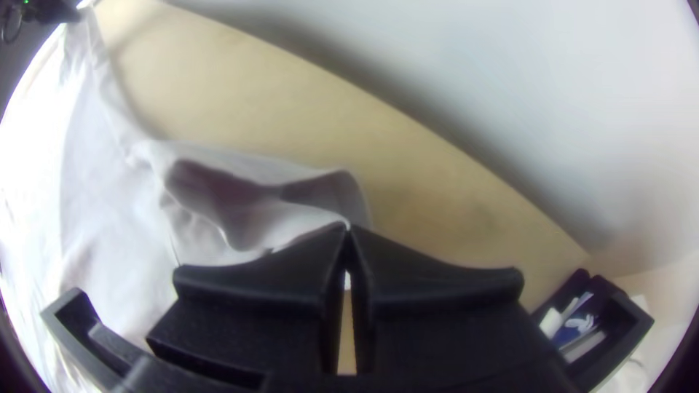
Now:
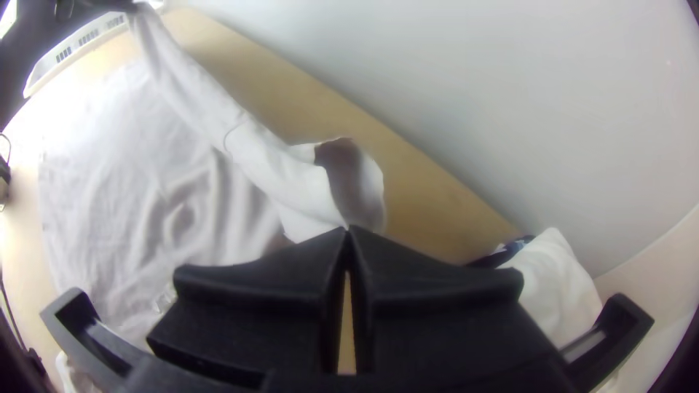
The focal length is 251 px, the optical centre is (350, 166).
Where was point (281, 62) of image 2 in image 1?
[185, 16]
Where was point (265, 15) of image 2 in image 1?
out of view
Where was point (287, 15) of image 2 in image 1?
out of view
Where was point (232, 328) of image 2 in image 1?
on the gripper
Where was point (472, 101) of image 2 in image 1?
[511, 17]
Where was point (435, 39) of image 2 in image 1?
out of view
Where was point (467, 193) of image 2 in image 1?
[509, 199]
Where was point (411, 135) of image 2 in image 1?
[409, 81]
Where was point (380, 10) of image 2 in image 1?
out of view
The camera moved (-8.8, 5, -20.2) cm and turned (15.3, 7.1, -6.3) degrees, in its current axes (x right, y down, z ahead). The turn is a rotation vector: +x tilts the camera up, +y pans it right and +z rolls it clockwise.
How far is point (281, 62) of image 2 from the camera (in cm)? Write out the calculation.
Same point in image 1: (185, 16)
Lens distortion: too large to triangulate
Depth by eye ≈ 44.8 cm
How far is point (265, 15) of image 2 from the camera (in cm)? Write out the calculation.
Same point in image 1: out of view, so can't triangulate
Depth by eye ≈ 54.5 cm
